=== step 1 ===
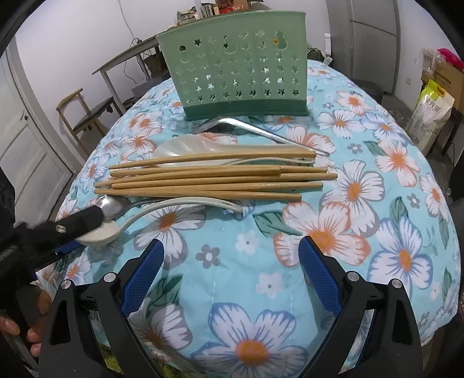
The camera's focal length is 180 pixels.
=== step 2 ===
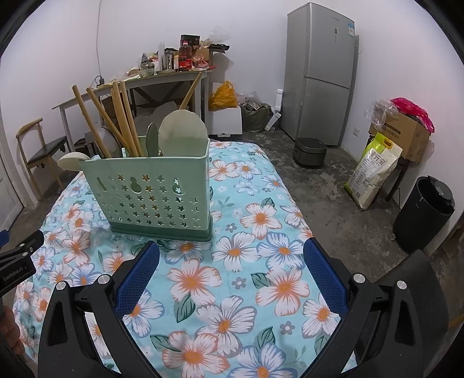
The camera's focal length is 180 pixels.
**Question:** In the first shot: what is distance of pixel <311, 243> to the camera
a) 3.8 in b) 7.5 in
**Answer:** a) 3.8 in

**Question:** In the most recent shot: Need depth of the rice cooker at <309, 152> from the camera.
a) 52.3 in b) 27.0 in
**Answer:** a) 52.3 in

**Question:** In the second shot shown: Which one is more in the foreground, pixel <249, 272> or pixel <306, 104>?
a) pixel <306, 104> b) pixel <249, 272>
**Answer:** b) pixel <249, 272>

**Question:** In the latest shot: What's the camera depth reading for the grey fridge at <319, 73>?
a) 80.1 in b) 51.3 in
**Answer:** b) 51.3 in

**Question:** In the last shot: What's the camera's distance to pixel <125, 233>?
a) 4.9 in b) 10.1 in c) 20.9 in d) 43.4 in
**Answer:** b) 10.1 in

